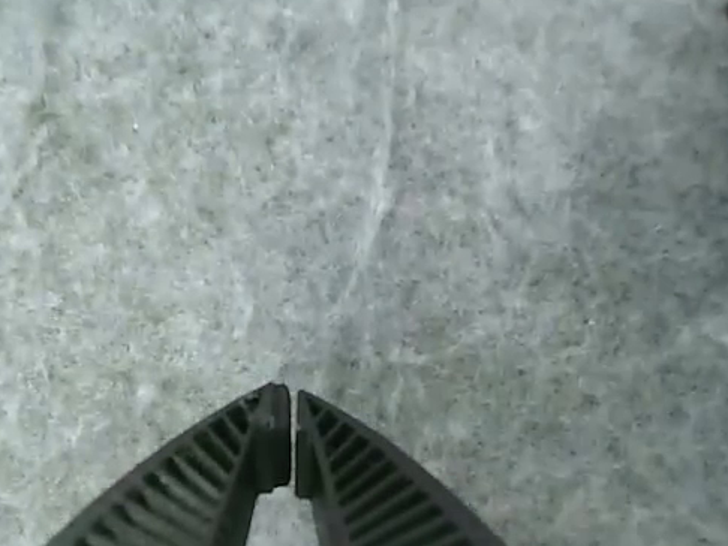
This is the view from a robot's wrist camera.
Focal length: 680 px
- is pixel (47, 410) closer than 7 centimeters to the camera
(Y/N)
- N
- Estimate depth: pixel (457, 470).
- 16.3 centimeters
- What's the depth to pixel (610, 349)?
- 16.5 centimeters
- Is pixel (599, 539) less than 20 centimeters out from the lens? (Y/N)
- Y
